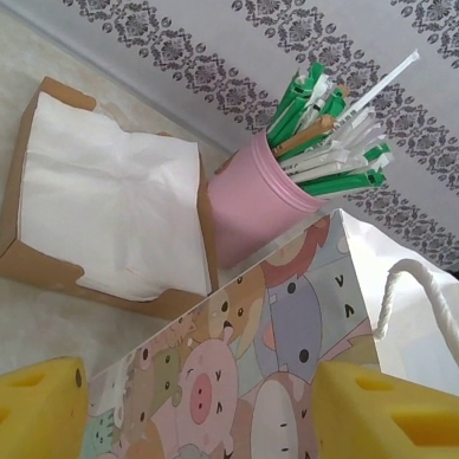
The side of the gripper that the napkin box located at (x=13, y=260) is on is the left.
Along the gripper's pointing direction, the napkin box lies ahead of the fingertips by 24cm.
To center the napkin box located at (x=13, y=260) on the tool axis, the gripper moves 15cm left and 13cm down.
